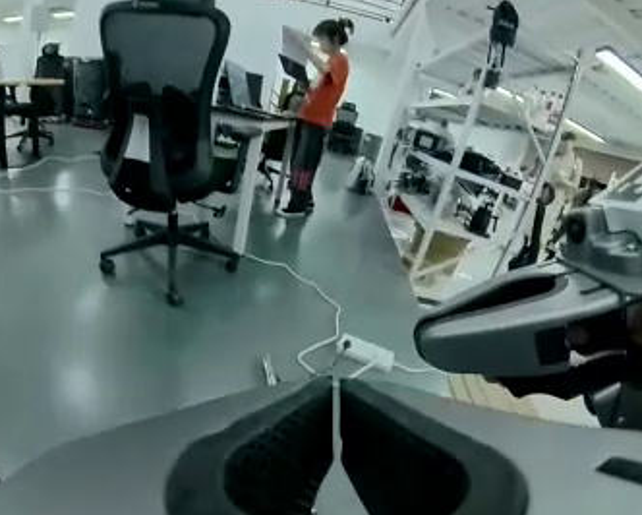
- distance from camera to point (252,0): 3519 millimeters
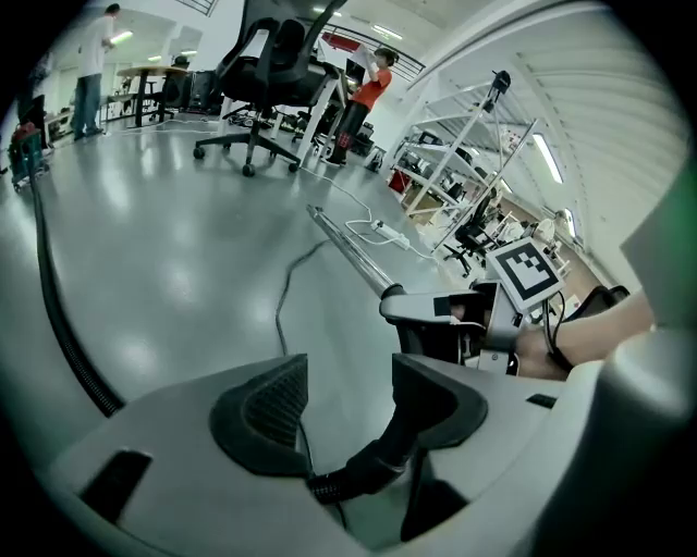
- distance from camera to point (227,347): 246 millimeters
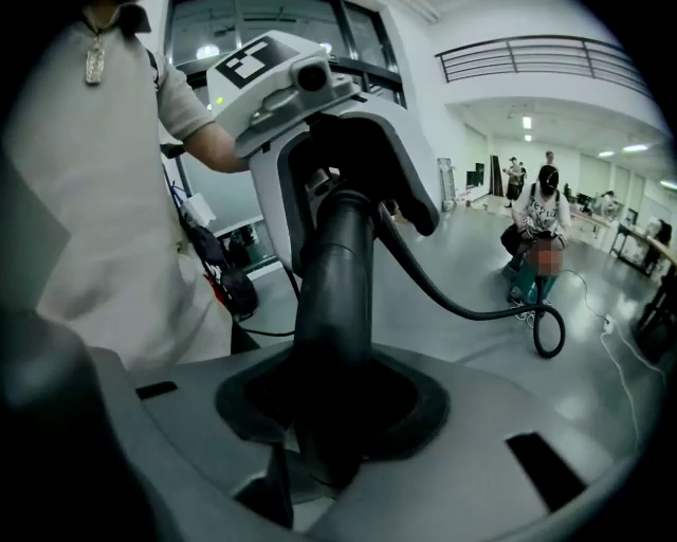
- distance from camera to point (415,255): 1765 millimeters
